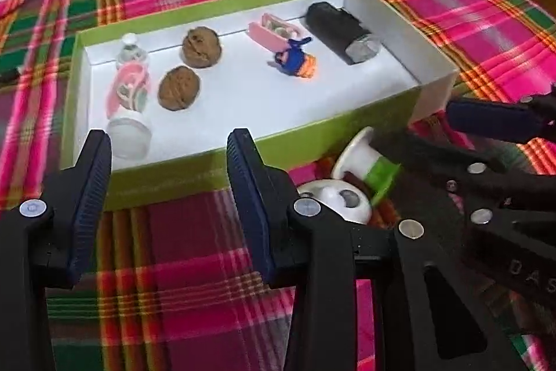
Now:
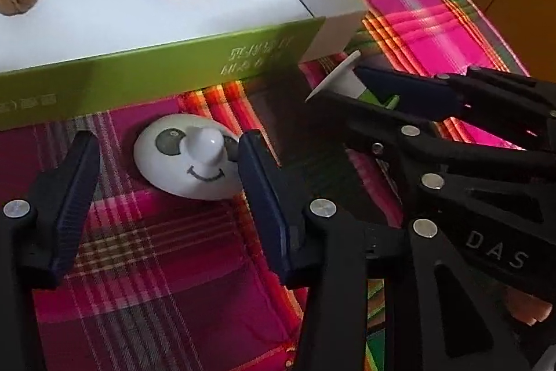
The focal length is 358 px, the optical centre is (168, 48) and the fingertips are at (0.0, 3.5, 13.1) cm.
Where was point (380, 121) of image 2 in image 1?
[456, 161]
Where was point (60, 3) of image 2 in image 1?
[214, 97]
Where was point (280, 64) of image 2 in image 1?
[395, 128]
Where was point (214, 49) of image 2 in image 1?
[342, 123]
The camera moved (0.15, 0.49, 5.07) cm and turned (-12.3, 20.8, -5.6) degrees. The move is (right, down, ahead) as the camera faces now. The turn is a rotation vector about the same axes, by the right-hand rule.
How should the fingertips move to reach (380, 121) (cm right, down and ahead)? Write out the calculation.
Same point in image 1: (456, 161)
Lens distortion: too large to triangulate
Estimated depth ≈ 11.2 cm
Right of the camera ≈ 7.7 cm
Down from the camera ≈ 2.6 cm
Offset = (right, down, depth) − fingertips = (7.7, 2.6, 11.2) − (0.0, 3.5, 13.1) = (7.7, -0.9, -1.9) cm
Would the fingertips close on that exact spot? no
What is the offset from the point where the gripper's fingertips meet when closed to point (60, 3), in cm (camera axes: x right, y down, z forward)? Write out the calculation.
Same point in image 1: (214, 97)
Lens distortion: too large to triangulate
Estimated depth ≈ 18.8 cm
Right of the camera ≈ -5.9 cm
Down from the camera ≈ -2.5 cm
Offset = (right, down, depth) − fingertips = (-5.9, -2.5, 18.8) − (0.0, 3.5, 13.1) = (-5.9, -6.0, 5.7) cm
Would the fingertips close on that exact spot? no
